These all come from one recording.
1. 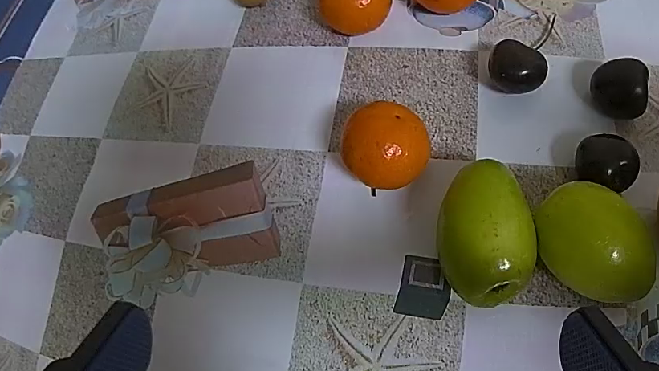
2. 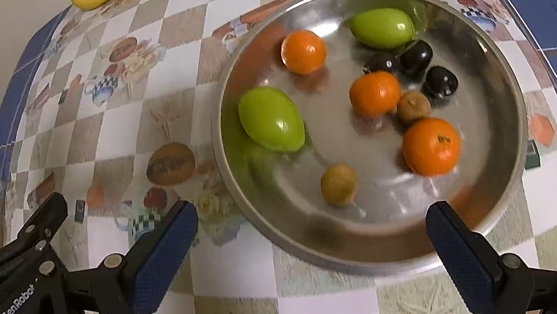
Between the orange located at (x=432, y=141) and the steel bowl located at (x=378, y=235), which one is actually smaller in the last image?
orange
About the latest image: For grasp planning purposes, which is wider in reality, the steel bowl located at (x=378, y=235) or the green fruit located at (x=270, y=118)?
steel bowl
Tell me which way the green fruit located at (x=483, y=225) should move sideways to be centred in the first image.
left
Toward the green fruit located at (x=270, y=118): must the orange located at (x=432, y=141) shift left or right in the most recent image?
left
